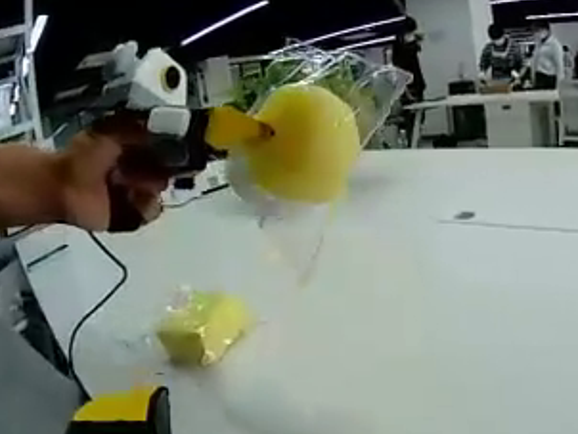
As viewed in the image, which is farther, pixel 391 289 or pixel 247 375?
pixel 391 289

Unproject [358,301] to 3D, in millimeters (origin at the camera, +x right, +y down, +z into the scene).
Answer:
(81, 101, 472)

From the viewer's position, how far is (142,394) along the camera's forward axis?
10.3 centimetres

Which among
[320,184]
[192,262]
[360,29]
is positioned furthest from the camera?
[360,29]

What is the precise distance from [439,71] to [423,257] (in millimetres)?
5295

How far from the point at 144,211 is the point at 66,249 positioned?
37.10 inches

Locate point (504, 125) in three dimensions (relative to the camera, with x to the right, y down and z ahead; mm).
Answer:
(1732, -776, 2905)

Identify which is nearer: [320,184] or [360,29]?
[320,184]

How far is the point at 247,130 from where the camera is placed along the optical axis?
28.2 cm

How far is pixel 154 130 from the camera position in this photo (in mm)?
291

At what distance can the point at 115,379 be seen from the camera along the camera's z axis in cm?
41.8

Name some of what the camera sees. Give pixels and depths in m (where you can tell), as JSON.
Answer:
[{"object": "black cable", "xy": [90, 308]}, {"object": "bag", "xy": [203, 327], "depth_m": 0.413}, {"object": "bagged yellow block", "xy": [299, 140], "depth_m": 0.268}, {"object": "table", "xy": [559, 337], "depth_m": 0.296}]

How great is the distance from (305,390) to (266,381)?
1.76 inches

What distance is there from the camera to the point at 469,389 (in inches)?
11.04

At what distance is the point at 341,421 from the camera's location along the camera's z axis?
11.50 inches

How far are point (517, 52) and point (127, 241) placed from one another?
4030mm

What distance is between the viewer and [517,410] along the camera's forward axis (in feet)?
0.788

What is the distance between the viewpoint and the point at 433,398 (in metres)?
0.285
